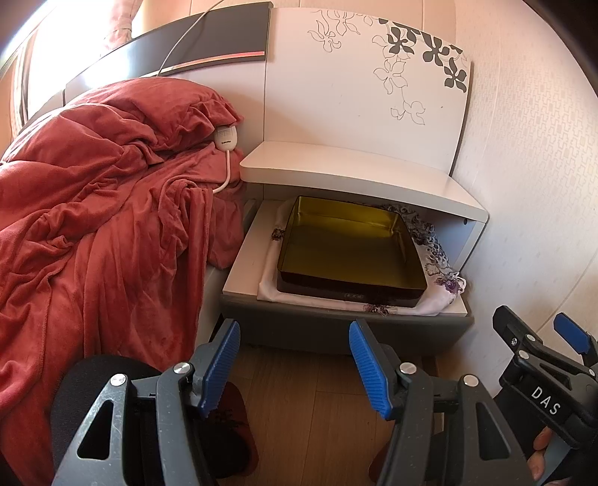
[INFO] depth order the white corded controller seen at x=224, y=138 vs the open bedside drawer seen at x=336, y=325 - farther: The white corded controller
[INFO] the spot at pixel x=478, y=243 distance from viewpoint: 42.2cm
[INFO] distance between the red pillow seen at x=161, y=108 and the wooden floor seen at x=299, y=392: 70.9cm
[INFO] range to the spot at pixel x=376, y=426: 42.6cm
[INFO] camera-to-wooden floor seen at x=299, y=392 distance: 50.2cm
